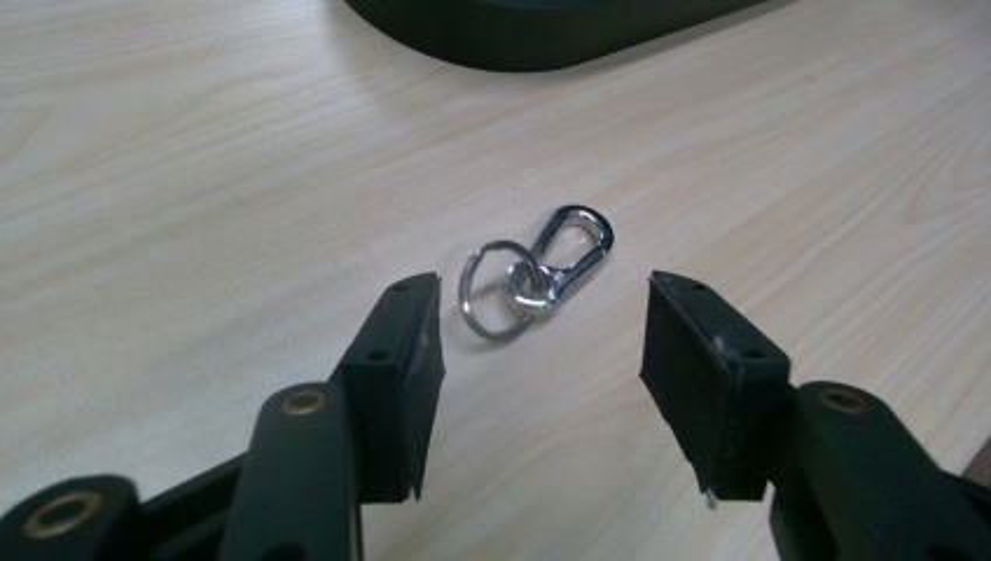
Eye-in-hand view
Ignore everything else; how wide is the small metal clip at x=538, y=284? Measure in inches. Tell me briefly. -> Edge to edge, the small metal clip at x=538, y=284 spans 0.9in.
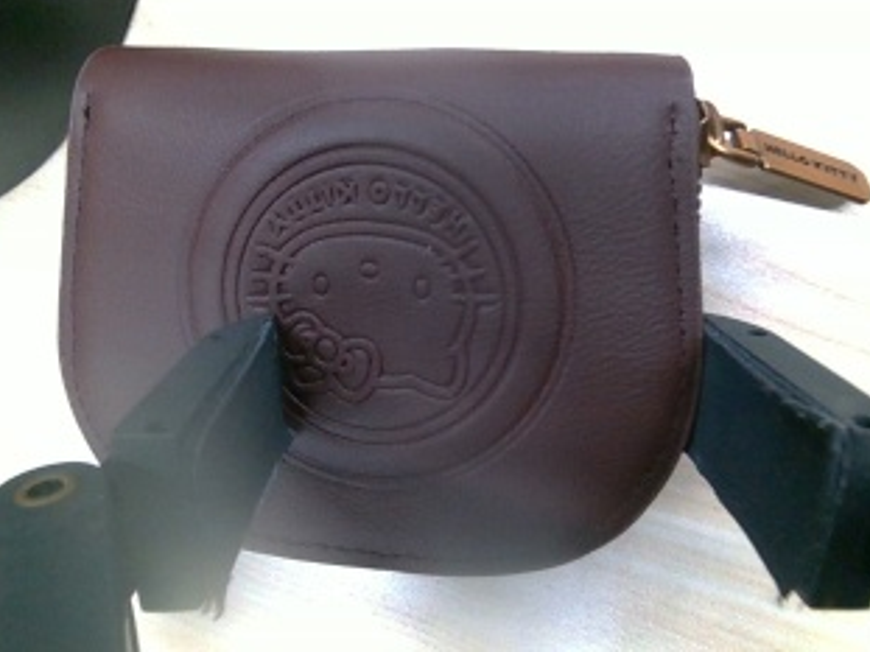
Ignore everything else; how wide is the brown pouch? Measure in inches. Tell me briefly. -> Edge to edge, the brown pouch spans 4.1in.
